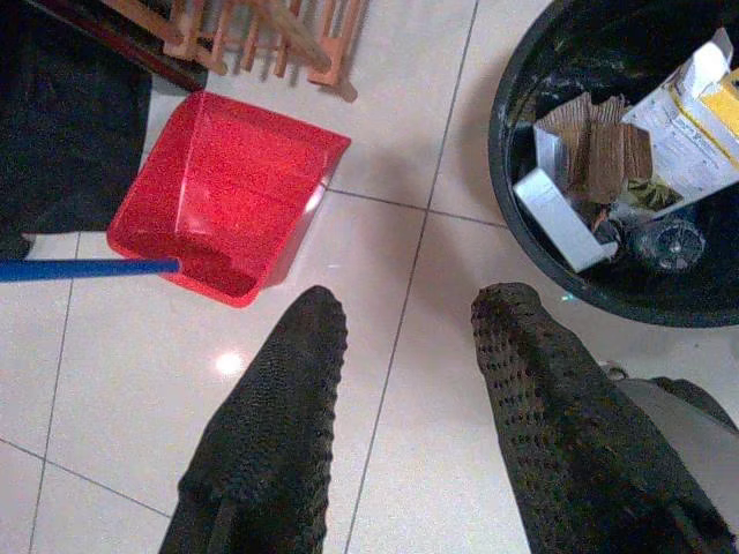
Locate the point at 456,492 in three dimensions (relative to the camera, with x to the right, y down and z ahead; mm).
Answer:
(109, 277, 600)

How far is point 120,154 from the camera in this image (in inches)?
26.46

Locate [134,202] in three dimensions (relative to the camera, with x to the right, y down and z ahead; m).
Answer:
(-0.320, -0.102, 0.627)

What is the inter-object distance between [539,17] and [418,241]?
0.994 ft

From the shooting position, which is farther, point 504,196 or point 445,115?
point 445,115

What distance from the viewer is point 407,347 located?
612mm

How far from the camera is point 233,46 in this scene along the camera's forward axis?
0.65 metres

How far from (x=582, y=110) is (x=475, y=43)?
7.05 inches

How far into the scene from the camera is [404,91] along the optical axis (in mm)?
599

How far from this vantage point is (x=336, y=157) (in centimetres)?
62.5

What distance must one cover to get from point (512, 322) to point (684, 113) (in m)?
0.45

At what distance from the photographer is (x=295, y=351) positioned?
0.238 ft

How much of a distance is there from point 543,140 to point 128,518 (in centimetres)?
82.5

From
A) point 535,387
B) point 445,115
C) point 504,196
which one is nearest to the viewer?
point 535,387

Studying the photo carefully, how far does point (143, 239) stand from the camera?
0.63m

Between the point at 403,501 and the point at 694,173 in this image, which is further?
the point at 403,501

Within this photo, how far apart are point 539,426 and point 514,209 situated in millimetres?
369

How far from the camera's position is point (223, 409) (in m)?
0.07

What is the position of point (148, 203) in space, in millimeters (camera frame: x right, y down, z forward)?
(-311, -103, 647)

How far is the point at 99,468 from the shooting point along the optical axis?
29.82 inches

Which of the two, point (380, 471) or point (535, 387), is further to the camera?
point (380, 471)

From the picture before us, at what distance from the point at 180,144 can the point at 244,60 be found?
0.15m

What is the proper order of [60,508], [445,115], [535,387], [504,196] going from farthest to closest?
[60,508]
[445,115]
[504,196]
[535,387]
